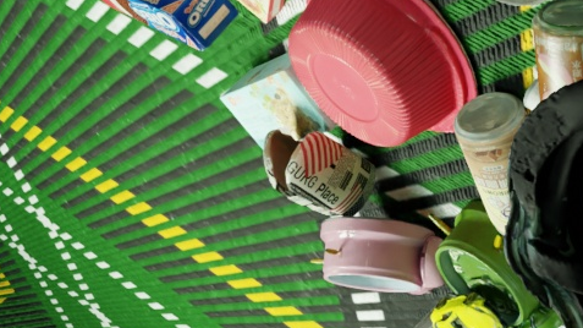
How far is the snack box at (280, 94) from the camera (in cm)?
111.7
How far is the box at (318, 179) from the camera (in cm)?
108.9
